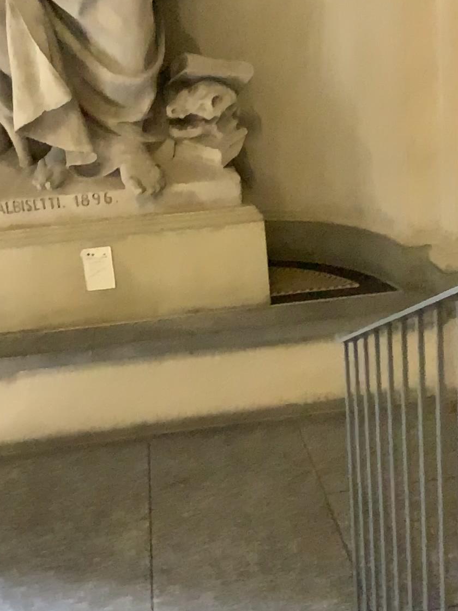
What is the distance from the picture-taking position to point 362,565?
2.41 meters

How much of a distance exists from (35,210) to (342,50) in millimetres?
1729

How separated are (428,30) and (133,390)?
2141 mm

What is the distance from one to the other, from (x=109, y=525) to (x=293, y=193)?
226 centimetres

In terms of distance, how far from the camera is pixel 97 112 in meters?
4.01

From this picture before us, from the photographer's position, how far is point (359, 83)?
170 inches

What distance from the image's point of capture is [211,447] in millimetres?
4005

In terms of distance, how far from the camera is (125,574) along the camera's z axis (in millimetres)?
3170

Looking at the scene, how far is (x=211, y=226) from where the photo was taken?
162 inches

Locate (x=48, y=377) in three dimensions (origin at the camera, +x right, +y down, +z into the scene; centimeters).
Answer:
(-82, 32, 399)

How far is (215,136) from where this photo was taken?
4179 mm

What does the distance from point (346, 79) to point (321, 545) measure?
2.34 m

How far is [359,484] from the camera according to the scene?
229 centimetres

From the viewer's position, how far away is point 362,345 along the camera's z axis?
6.82 ft

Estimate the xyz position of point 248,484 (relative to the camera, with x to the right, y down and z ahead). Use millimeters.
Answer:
(81, 735, 3679)

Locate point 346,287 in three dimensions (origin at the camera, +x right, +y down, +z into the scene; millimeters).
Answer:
(613, -93, 4546)
